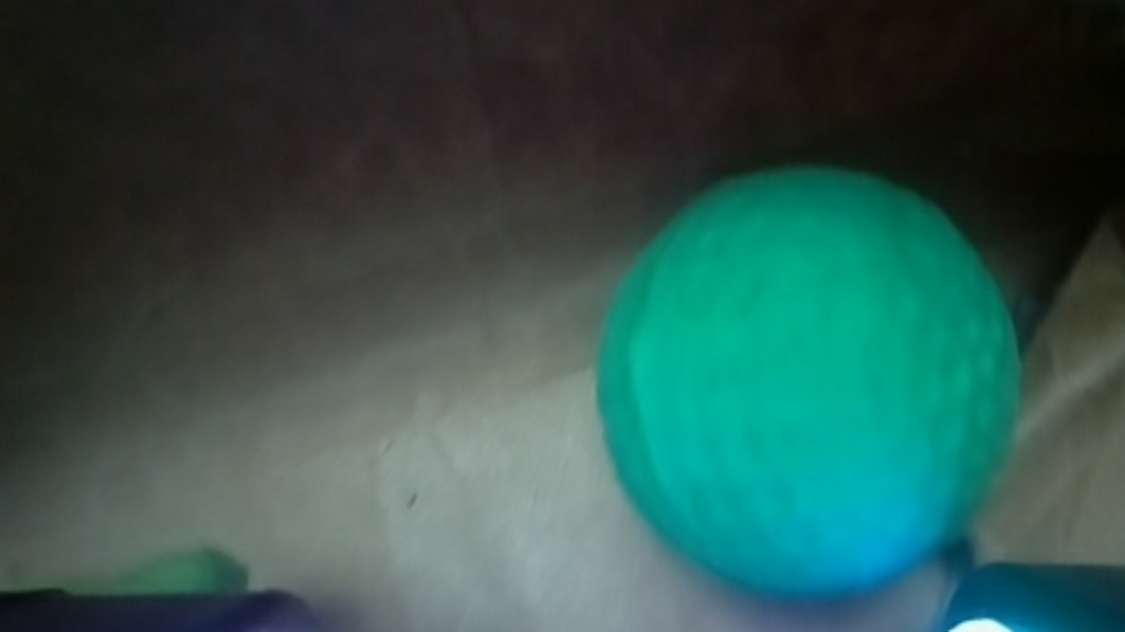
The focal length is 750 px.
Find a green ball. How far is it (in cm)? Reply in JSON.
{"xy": [810, 376], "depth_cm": 5.9}
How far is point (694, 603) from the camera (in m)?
0.090
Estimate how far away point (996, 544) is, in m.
0.087
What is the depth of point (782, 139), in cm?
9.8
